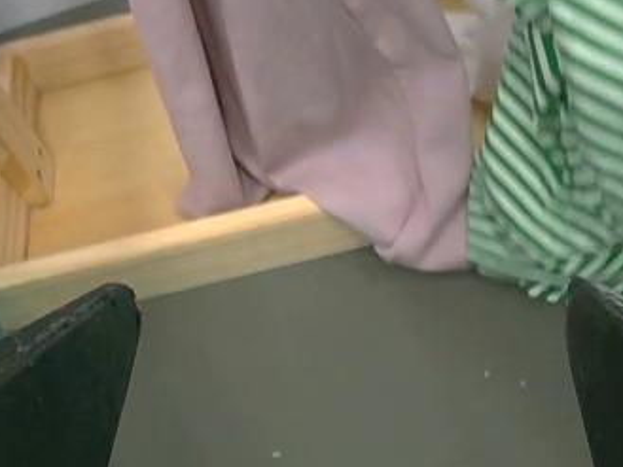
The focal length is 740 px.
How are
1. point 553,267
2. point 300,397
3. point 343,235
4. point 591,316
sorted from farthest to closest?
point 343,235
point 300,397
point 553,267
point 591,316

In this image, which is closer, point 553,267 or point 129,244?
point 553,267

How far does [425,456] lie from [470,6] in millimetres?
303

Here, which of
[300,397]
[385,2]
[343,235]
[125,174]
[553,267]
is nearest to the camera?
[385,2]

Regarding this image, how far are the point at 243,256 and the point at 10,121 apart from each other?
190 millimetres

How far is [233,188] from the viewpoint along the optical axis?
1.613 feet

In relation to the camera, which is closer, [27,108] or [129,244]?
[129,244]

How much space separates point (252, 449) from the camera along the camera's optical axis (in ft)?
1.418

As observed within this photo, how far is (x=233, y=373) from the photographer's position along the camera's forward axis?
1.509ft

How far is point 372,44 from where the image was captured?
0.392 m

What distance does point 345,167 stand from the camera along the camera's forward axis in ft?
1.504

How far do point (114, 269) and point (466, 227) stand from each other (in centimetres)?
21.9

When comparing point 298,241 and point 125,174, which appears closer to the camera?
point 298,241

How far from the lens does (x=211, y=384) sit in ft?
1.504

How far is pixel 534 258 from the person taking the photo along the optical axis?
0.399m

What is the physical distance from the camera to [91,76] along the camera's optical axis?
618mm

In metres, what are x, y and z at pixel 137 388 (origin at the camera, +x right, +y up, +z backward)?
(-0.107, -0.096, -0.465)

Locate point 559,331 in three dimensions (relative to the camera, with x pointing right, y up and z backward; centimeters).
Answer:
(14.8, -5.9, -43.7)

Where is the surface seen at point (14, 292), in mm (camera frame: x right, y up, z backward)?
(-185, -36, -469)

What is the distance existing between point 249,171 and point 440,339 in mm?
171

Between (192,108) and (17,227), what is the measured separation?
0.169m

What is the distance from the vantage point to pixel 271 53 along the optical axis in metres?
0.389

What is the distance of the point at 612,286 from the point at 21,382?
35.3 centimetres
